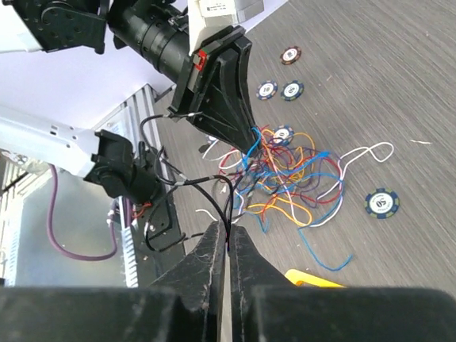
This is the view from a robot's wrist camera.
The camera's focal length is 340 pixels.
How far should the hand move laterally to line up with the blue-rimmed chip @ column 382, row 201? -> That's 0.186m right.
what is distance of the blue-rimmed chip @ column 382, row 201 to the camera -> Somewhere near 0.423m.
